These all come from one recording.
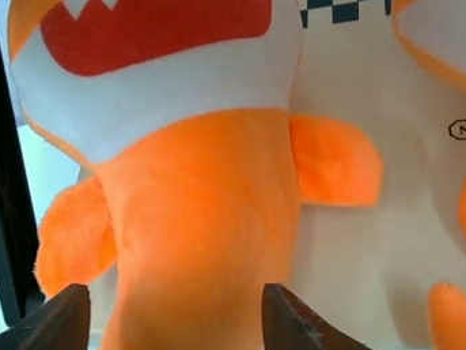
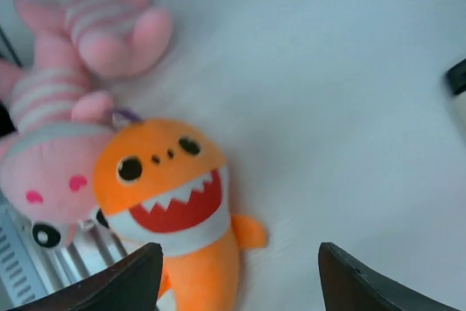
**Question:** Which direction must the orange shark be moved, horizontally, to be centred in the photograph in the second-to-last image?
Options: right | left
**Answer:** right

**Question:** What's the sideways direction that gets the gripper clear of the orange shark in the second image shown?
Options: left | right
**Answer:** right

